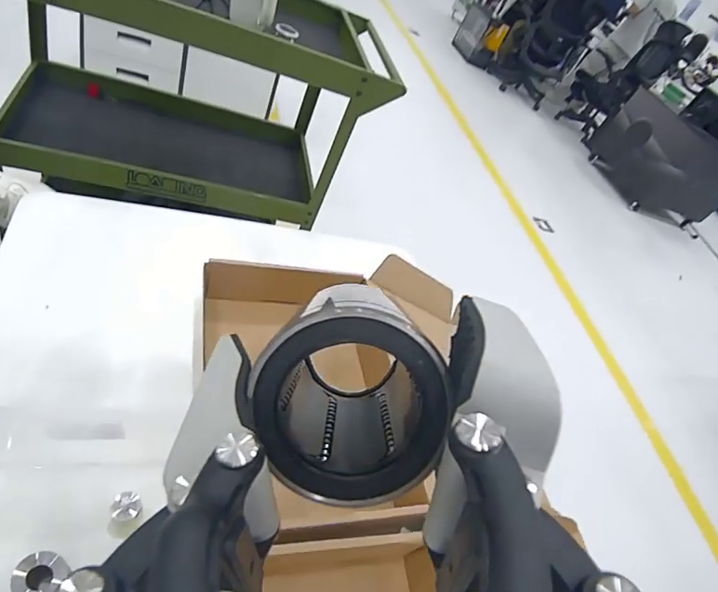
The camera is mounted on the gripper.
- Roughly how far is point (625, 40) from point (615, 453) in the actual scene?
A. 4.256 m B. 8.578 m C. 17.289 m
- A
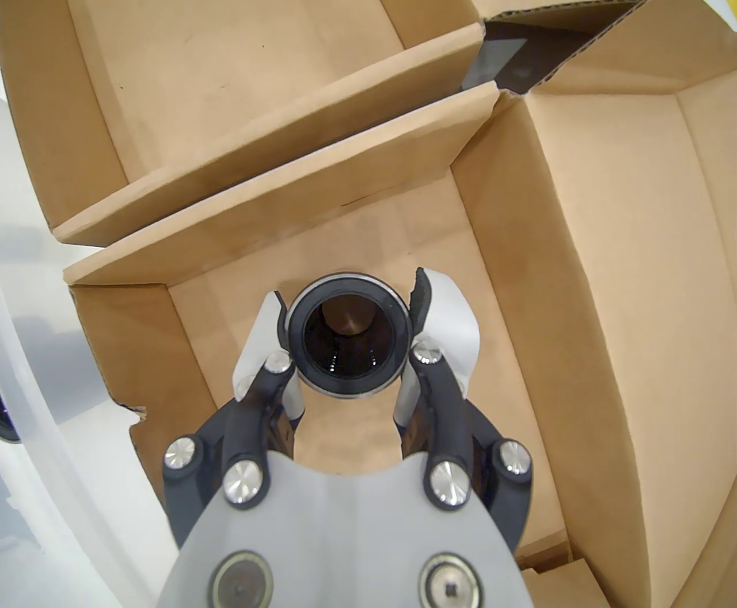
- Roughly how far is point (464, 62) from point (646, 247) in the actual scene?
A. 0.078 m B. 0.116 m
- B
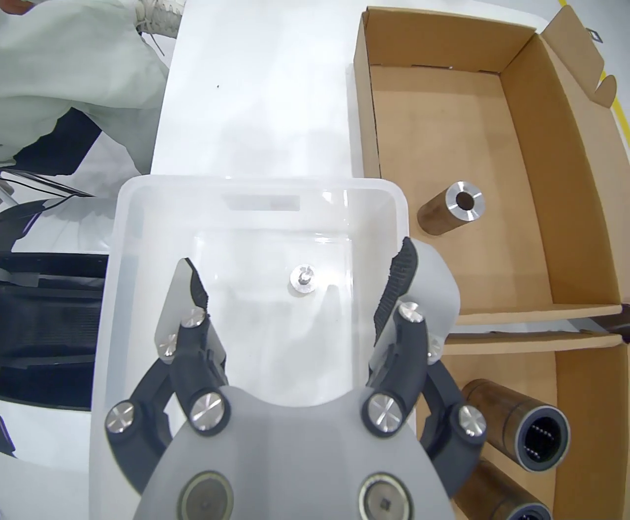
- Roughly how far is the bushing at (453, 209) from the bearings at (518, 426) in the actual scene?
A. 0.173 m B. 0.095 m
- A
